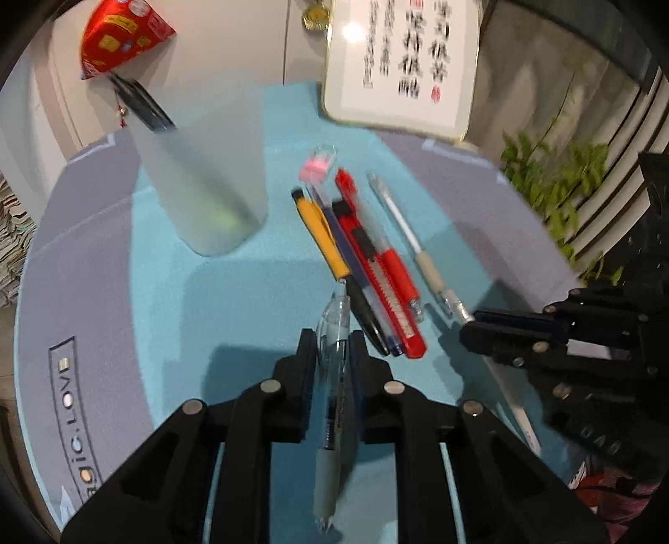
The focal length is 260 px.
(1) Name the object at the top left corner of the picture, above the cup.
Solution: It is a shiny red packet.
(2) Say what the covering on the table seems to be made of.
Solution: It seems to be made of fabric.
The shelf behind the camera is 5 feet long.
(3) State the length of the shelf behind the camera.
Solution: The shelf is 5 feet long.
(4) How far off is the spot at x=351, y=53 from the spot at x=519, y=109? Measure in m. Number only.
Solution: 0.625
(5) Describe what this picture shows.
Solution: Black gripper jaws hold a clear pen above a cloth-covered table with several other pens, a translucent cup and a framed piece of writing, while another black gripper reaches in from the right.
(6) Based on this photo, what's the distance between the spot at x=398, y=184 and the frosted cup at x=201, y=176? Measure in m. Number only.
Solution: 0.166
